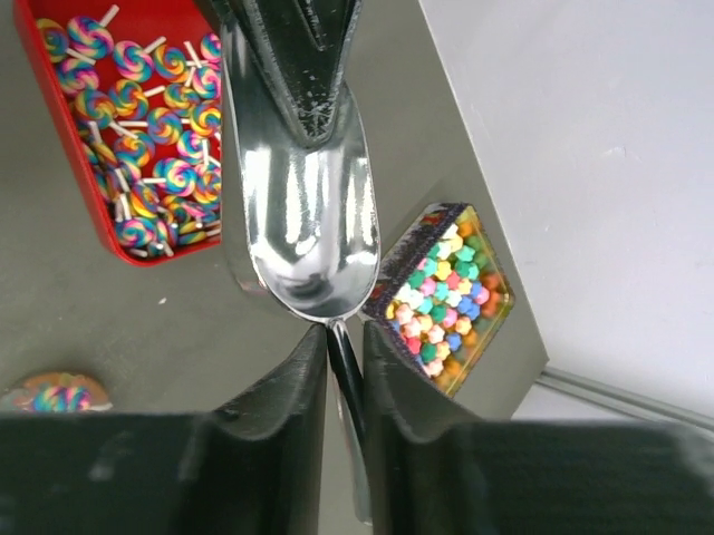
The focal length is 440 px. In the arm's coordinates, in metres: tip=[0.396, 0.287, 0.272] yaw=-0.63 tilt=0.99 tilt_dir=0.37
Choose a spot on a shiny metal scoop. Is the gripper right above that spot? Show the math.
Shiny metal scoop: pixel (298, 211)
Spot straight below the gripper: (146, 272)
Gap right in the image ≈ -0.012 m, after correcting for the viewing angle (in raw pixels, the point is right of the landing spot)
Gap up in the image ≈ 0.040 m
Image right, in the arm's axes = (cos(yaw), sin(yaw)) = (cos(-0.63), sin(-0.63)) = (0.808, -0.589)
Image up, in the arm's axes = (-sin(yaw), cos(yaw)) = (0.589, 0.808)
Move = gap right × image right + gap up × image up = -0.012 × (0.808, -0.589) + 0.040 × (0.589, 0.808) = (0.014, 0.039) m
Target = tip + move = (0.396, 0.287) + (0.014, 0.039) = (0.410, 0.326) m
Distance to move = √(0.014² + 0.039²) = 0.041 m
Lined up (within 0.02 m)? 0.041 ≥ 0.02, so no
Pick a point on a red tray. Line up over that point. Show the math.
Red tray: pixel (142, 21)
Spot straight below the gripper: (146, 272)
Gap right in the image ≈ -0.001 m
Gap up in the image ≈ 0.183 m
Image right, in the arm's axes = (cos(yaw), sin(yaw)) = (cos(-0.63), sin(-0.63)) = (0.808, -0.589)
Image up, in the arm's axes = (-sin(yaw), cos(yaw)) = (0.589, 0.808)
Move = gap right × image right + gap up × image up = -0.001 × (0.808, -0.589) + 0.183 × (0.589, 0.808) = (0.107, 0.148) m
Target = tip + move = (0.396, 0.287) + (0.107, 0.148) = (0.503, 0.435) m
Distance to move = √(0.107² + 0.148²) = 0.183 m
Lined up before the move (within 0.02 m)? 0.183 ≥ 0.02, so no
